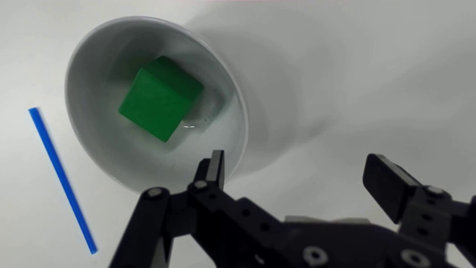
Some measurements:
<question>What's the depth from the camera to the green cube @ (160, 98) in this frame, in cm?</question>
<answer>22.4cm</answer>
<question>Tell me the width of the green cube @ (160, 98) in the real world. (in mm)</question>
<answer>53mm</answer>
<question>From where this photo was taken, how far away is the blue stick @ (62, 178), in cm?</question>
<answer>35.9cm</answer>
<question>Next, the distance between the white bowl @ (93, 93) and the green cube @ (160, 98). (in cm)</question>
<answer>6.2cm</answer>
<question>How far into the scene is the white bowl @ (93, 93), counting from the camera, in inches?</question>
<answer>9.0in</answer>
